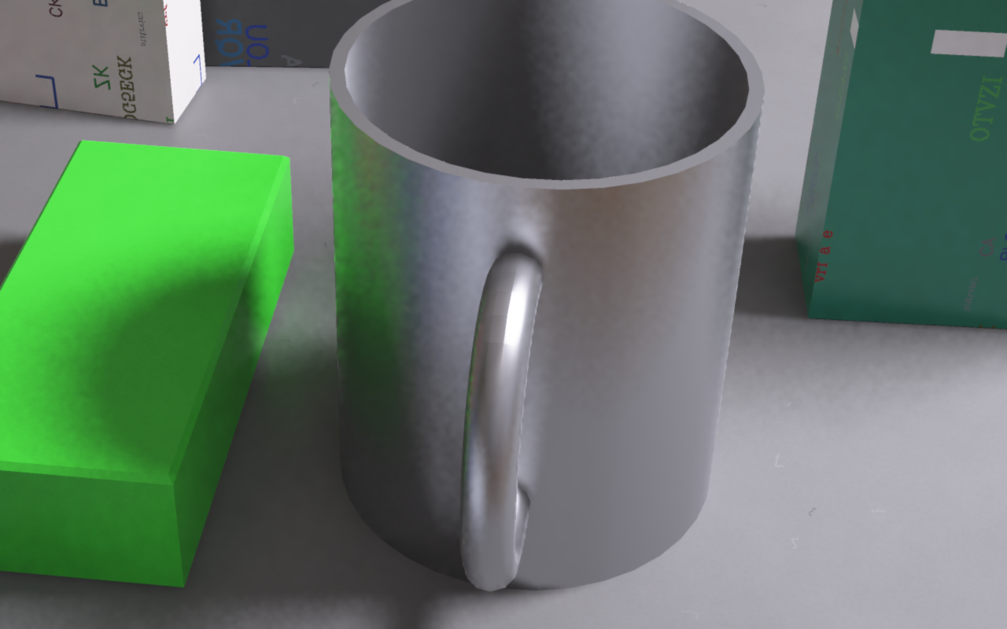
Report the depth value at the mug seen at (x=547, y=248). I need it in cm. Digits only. 31.6
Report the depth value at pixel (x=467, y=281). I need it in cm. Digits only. 32.3
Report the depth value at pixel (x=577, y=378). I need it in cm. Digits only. 33.5
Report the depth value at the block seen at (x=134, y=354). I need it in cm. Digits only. 37.7
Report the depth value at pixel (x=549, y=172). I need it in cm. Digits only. 40.2
